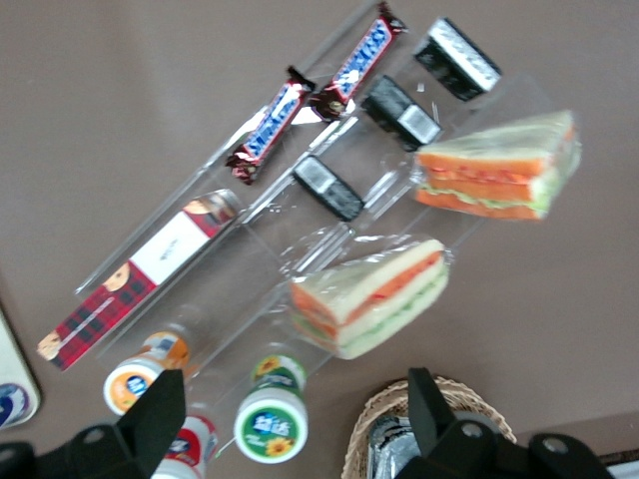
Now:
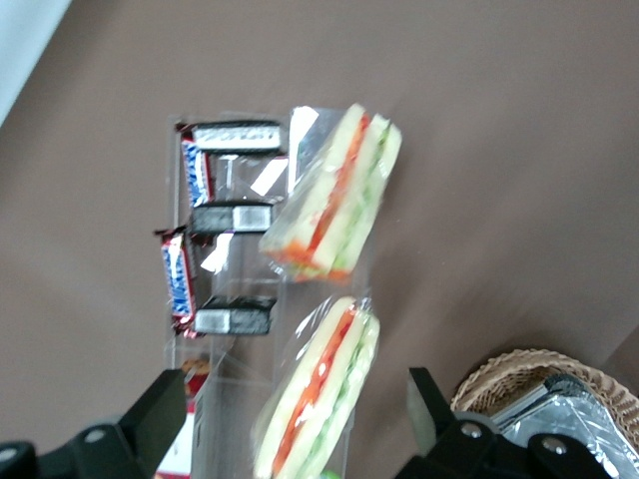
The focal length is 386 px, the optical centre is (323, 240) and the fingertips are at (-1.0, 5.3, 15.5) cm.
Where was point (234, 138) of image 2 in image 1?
[462, 53]
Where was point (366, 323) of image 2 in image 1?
[442, 273]
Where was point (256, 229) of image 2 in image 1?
[415, 135]
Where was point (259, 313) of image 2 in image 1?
[356, 200]
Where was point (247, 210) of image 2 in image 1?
[421, 115]
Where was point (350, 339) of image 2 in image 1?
[429, 274]
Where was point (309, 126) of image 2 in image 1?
[523, 96]
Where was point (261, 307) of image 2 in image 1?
[358, 197]
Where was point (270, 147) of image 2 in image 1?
[479, 84]
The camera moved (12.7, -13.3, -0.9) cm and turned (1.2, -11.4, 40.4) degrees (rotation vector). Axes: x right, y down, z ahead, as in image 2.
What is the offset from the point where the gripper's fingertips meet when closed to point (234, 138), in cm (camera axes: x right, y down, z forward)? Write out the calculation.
Match in image 1: (462, 53)
Lens distortion: small
Without the rotation = (462, 53) rotated by (-1.2, 11.4, -40.4) degrees = (382, -21)
Parallax in y = -21 - 138 = -159 px
Pixels from centre = -21 - 240 = -261 px
Depth = (focal length * move down - pixels from centre * move ahead) / parallax = (386 * (-13.3) - (-261) * (-0.9)) / (-159) = (-5133.8 - 234.9) / (-159) = -5368.7 / (-159) = 33.8 cm
Right of the camera = (x - centre x) * depth / focal length = (234 - 323) * 33.8 / 386 = -7.8 cm
Down from the camera = (y - centre y) * depth / focal length = (138 - 240) * 33.8 / 386 = -8.9 cm
Offset = (right, down, depth) - fingertips = (-7.8, -8.9, 33.8) - (-1.0, 5.3, 15.5) = (-6.8, -14.2, 18.3) cm
Would the fingertips close on that exact spot? no
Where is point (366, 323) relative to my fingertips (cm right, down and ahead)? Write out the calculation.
Match in image 1: (442, 273)
Lens distortion: small
Without the rotation = (442, 273) rotated by (-1.2, 11.4, -40.4) degrees = (521, 164)
Parallax in y = 164 - 323 = -159 px
Pixels from centre = 164 - 240 = -76 px
Depth = (focal length * move down - pixels from centre * move ahead) / parallax = (386 * (-13.3) - (-76) * (-0.9)) / (-159) = (-5133.8 - 68.4) / (-159) = -5202.2 / (-159) = 32.7 cm
Right of the camera = (x - centre x) * depth / focal length = (366 - 323) * 32.7 / 386 = 3.6 cm
Down from the camera = (y - centre y) * depth / focal length = (323 - 240) * 32.7 / 386 = 7.0 cm
Offset = (right, down, depth) - fingertips = (3.6, 7.0, 32.7) - (-1.0, 5.3, 15.5) = (4.6, 1.7, 17.2) cm
Would the fingertips close on that exact spot? no
